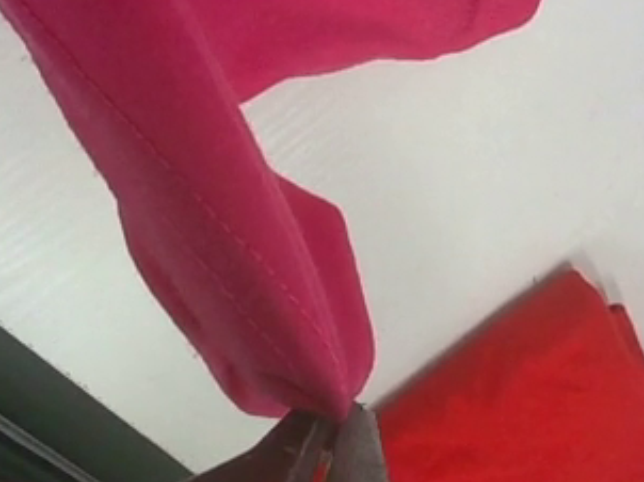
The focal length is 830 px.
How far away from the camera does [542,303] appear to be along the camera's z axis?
0.45 meters

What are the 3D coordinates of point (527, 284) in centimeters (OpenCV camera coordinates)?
(10.8, 2.3, 43.9)

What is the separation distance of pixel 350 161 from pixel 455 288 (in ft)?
0.34

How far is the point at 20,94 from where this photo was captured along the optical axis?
0.26 meters

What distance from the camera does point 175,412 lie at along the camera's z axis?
14.01 inches

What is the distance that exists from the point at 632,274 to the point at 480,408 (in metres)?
0.13

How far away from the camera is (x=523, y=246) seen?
42.3cm

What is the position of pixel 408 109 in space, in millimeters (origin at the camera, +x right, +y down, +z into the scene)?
(36, -54, 346)

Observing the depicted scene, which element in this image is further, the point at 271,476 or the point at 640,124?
the point at 640,124

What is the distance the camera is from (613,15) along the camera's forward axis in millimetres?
380

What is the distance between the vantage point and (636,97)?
0.42 m

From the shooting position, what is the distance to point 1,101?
25.4 cm

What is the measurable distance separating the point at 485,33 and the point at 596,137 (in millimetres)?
104

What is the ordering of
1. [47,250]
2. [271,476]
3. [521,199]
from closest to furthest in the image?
[271,476]
[47,250]
[521,199]

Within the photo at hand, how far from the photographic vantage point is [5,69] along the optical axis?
0.25 metres

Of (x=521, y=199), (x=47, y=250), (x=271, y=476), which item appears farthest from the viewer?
(x=521, y=199)

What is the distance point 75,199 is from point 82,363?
7.1 cm

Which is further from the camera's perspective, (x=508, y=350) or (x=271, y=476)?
(x=508, y=350)

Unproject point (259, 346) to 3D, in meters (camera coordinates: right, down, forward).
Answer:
(-0.011, 0.019, 0.145)

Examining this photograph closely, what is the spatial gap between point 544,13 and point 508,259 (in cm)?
12.3

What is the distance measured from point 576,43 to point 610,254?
14.0 cm

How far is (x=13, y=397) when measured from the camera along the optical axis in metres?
0.31
